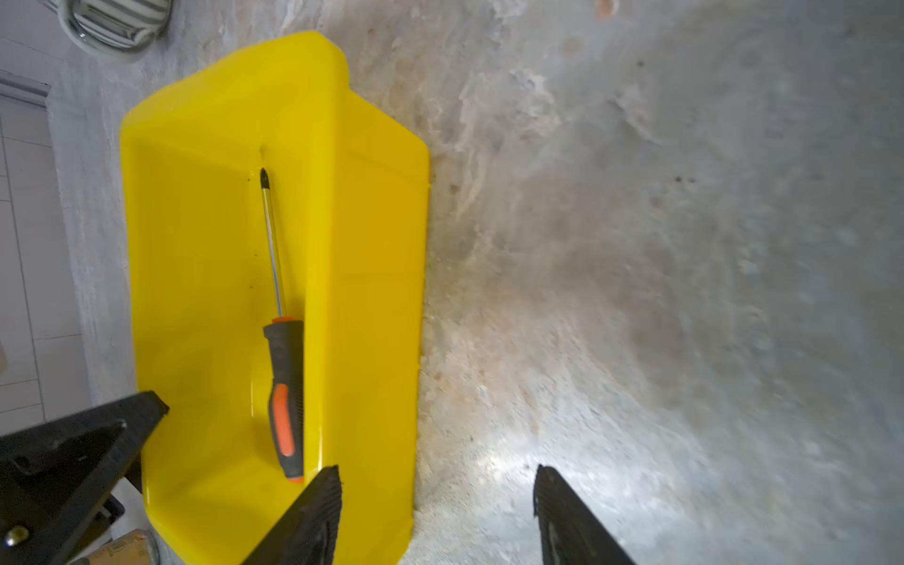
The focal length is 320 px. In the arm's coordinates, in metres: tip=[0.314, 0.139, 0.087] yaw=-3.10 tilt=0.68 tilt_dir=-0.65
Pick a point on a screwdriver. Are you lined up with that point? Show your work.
Screwdriver: at (284, 382)
Where the gripper would land if lowered straight down: (512, 399)
Error right in the image ≈ -0.133 m
Error up in the image ≈ -0.003 m
Image right, in the arm's axes = (cos(yaw), sin(yaw)) = (cos(-3.10), sin(-3.10)) = (-0.999, -0.042)
Image up, in the arm's axes = (-sin(yaw), cos(yaw)) = (0.042, -0.999)
Move = error right · image right + error up · image up = -0.133 · (-0.999, -0.042) + (-0.003) · (0.042, -0.999) = (0.133, 0.009) m
Target = tip + move = (0.314, 0.139) + (0.133, 0.009) = (0.447, 0.148) m
Length of the move = √(0.133² + 0.009²) = 0.133 m
Lined up (within 0.02 m)? 0.133 ≥ 0.02, so no
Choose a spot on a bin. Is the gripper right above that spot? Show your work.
Bin: at (196, 245)
Where the gripper would land if lowered straight down: (512, 399)
Error right in the image ≈ -0.211 m
Error up in the image ≈ 0.078 m
Image right, in the arm's axes = (cos(yaw), sin(yaw)) = (cos(-3.10), sin(-3.10)) = (-0.999, -0.042)
Image up, in the arm's axes = (-sin(yaw), cos(yaw)) = (0.042, -0.999)
Move = error right · image right + error up · image up = -0.211 · (-0.999, -0.042) + 0.078 · (0.042, -0.999) = (0.214, -0.069) m
Target = tip + move = (0.314, 0.139) + (0.214, -0.069) = (0.528, 0.070) m
Length of the move = √(0.214² + (-0.069)²) = 0.225 m
Lined up (within 0.02 m)? 0.225 ≥ 0.02, so no
